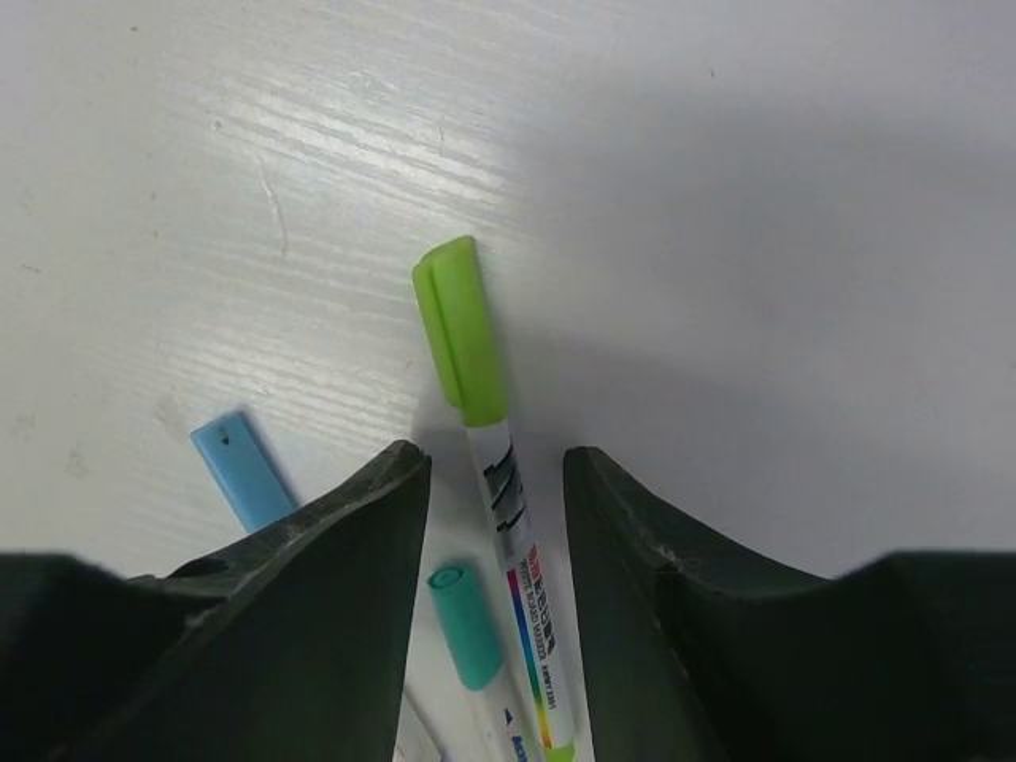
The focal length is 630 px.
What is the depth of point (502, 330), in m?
0.14
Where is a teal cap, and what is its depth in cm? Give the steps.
Position in the image: (470, 635)
Edge pixels: (447, 565), (487, 684)
Size in the image = √((487 - 447)² + (684 - 565)²) = 126 px
True size ≈ 3.4 cm
Depth = focal length · true size / size in the image = 630 · 3.4 / 126 = 17.0 cm
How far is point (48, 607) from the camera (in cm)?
3.1
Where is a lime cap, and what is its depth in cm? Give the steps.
Position in the image: (446, 277)
Edge pixels: (440, 246), (477, 426)
Size in the image = √((477 - 440)² + (426 - 246)²) = 184 px
True size ≈ 4.1 cm
Depth = focal length · true size / size in the image = 630 · 4.1 / 184 = 14.0 cm
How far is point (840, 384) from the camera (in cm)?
14.3
